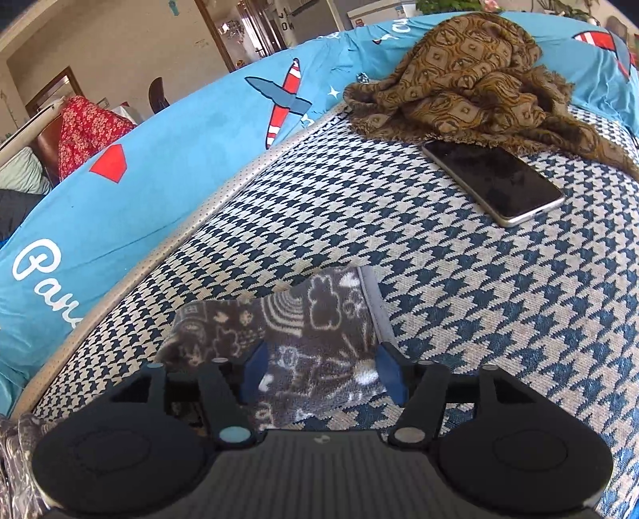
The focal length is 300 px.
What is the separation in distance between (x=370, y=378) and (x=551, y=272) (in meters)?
0.138

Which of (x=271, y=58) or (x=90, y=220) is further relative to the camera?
(x=271, y=58)

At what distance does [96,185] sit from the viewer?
30.5 cm

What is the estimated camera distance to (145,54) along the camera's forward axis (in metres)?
2.239

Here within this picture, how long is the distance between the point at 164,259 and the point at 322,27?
2.058 meters

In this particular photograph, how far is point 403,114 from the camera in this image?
0.355m

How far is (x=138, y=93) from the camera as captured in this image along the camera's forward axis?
96.32 inches

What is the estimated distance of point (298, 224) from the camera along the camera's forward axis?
0.937ft

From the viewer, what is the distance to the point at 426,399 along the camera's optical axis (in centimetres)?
6.8

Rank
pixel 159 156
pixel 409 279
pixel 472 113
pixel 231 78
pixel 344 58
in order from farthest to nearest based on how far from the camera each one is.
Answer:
pixel 344 58
pixel 231 78
pixel 159 156
pixel 472 113
pixel 409 279

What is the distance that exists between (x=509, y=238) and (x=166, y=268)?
1.135 ft

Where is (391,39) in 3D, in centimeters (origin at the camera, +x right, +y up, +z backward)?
(14.0, 46.8, -43.4)

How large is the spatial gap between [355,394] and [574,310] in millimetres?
144

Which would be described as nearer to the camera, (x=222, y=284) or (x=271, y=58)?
(x=222, y=284)

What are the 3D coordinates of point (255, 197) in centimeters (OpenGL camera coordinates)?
(-8.3, 10.1, -35.9)

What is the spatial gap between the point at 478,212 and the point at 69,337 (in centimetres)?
48.5

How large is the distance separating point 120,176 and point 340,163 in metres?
0.298

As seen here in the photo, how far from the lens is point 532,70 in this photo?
21.3 centimetres

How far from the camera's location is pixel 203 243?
326 mm

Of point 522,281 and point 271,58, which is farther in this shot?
point 271,58

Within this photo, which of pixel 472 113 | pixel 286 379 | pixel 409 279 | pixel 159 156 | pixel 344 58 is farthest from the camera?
pixel 344 58

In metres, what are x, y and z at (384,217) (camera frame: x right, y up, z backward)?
(0.055, 0.052, -0.251)

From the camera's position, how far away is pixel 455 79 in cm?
25.8
